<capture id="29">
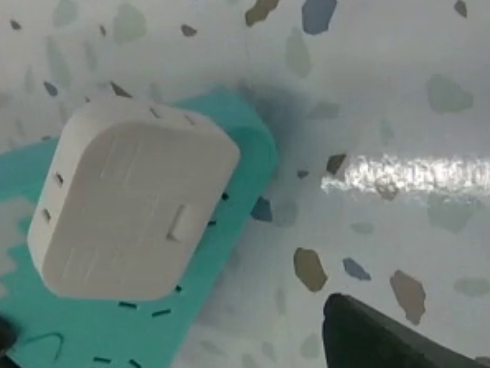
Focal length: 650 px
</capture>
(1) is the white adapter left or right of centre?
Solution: Left
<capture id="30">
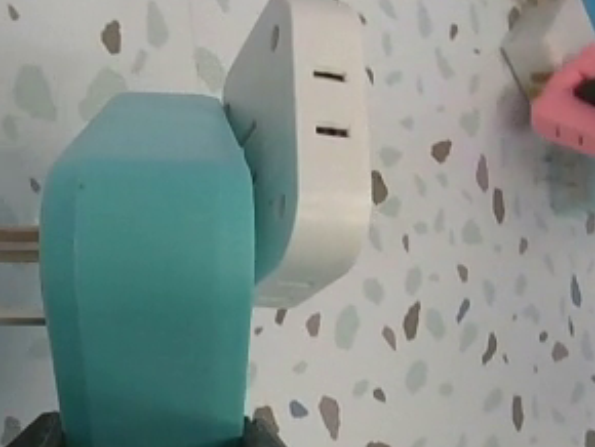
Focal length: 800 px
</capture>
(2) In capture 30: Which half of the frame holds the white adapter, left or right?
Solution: Right
